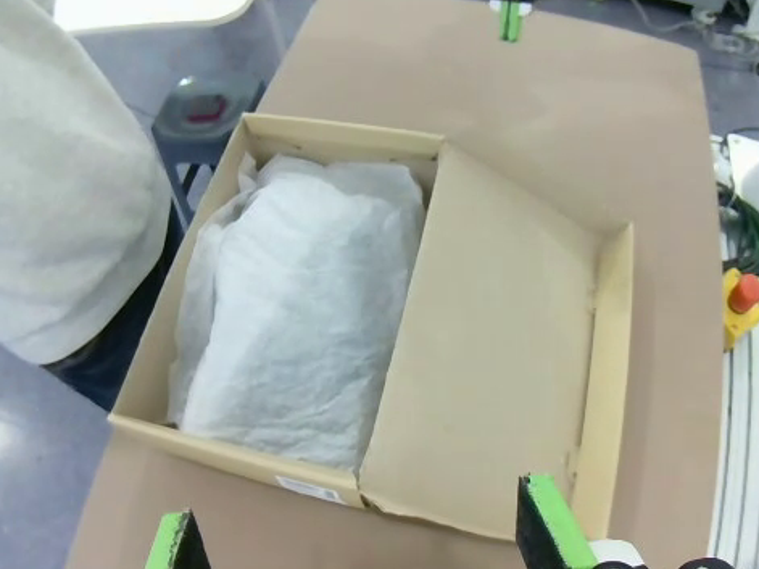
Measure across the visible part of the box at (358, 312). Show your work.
True size ≈ 42.7 cm
Edges: (170, 271), (625, 372)
Size in pixels = √((625 − 170)² + (372 − 271)²) = 466 px
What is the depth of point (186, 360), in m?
0.51
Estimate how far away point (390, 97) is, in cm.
71.9
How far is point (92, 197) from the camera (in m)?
0.52
